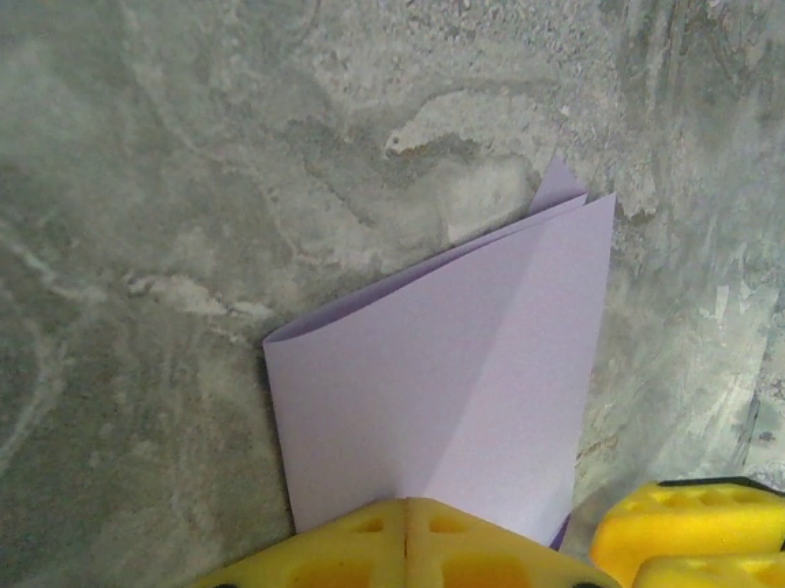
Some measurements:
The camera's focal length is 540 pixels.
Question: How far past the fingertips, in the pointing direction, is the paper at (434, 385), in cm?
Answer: 1.2 centimetres

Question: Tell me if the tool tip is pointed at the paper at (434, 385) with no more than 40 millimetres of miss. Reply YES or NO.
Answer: YES

